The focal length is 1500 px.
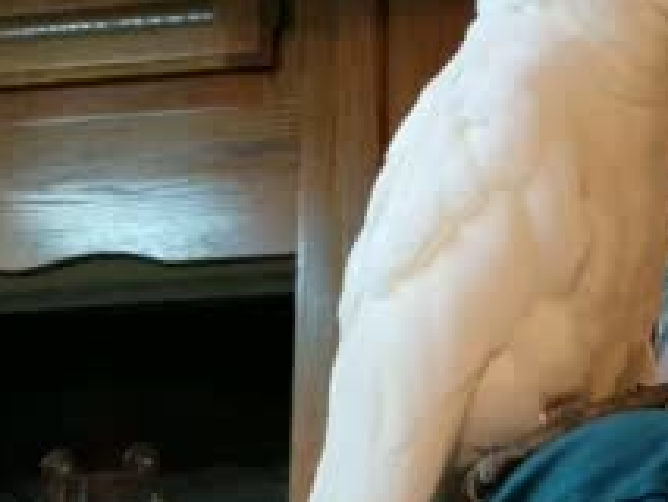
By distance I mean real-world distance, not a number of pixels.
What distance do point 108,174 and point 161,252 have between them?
10 centimetres

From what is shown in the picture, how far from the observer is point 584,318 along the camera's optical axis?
2.87 feet

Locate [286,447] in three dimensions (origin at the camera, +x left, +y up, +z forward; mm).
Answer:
(51, -223, 1743)

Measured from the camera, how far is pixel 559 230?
870 millimetres

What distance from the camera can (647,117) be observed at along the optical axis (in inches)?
36.7

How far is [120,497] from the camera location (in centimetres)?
175

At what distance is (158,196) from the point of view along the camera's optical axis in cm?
156

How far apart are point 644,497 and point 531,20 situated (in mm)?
560

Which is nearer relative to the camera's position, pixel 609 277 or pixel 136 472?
pixel 609 277

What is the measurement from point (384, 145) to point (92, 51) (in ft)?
1.10

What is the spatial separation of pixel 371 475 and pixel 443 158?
196 millimetres

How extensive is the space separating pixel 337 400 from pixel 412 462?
10 centimetres

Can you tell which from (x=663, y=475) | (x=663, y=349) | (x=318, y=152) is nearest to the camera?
(x=663, y=475)

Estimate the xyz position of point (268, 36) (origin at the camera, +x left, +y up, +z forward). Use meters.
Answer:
(0.07, 0.22, 1.58)

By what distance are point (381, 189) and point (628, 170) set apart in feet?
0.55

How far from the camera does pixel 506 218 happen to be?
0.88 m

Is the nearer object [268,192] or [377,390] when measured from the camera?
[377,390]

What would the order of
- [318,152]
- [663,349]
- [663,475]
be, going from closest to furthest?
[663,475]
[663,349]
[318,152]

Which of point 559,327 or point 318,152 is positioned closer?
point 559,327

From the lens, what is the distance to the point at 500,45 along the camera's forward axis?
0.96m

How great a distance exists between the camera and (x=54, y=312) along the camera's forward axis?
5.76 ft

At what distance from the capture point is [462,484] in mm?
899

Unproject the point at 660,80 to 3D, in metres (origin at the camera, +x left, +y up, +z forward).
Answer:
(-0.21, 0.11, 0.95)
